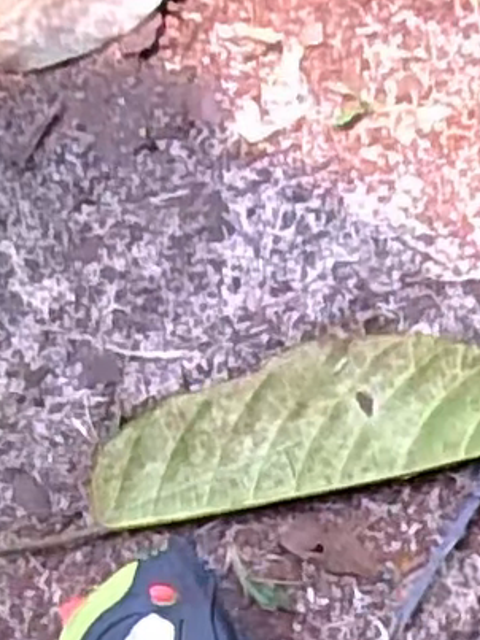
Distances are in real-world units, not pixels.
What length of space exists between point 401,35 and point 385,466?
0.885 ft

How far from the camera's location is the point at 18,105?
55.4cm

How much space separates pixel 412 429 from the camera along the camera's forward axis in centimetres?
46.0

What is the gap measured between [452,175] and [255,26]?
0.468ft

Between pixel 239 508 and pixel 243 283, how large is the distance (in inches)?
4.90

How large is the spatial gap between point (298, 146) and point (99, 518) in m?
0.234

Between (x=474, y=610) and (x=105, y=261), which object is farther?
(x=105, y=261)

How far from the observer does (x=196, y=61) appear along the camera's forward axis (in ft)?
1.878

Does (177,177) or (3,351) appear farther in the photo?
(177,177)

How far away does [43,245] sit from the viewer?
0.513 m

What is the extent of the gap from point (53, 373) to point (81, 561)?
0.319 ft

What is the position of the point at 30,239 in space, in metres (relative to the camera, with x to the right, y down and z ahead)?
(-0.110, -0.042, 0.514)

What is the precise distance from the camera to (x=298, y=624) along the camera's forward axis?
42.2 cm

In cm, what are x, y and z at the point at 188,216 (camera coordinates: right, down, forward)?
(-2.8, -5.3, 52.4)

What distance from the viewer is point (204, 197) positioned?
531 millimetres

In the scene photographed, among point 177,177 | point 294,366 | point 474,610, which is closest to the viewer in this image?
point 474,610

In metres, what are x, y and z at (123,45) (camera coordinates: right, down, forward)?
(-0.067, -0.153, 0.577)

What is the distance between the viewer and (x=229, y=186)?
0.537 m

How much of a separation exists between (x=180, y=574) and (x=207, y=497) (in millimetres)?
56

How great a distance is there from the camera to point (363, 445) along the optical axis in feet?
1.496

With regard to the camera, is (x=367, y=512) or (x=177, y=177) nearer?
(x=367, y=512)

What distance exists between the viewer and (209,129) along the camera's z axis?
55.2cm

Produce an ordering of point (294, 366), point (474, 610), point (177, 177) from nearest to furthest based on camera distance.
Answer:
point (474, 610), point (294, 366), point (177, 177)
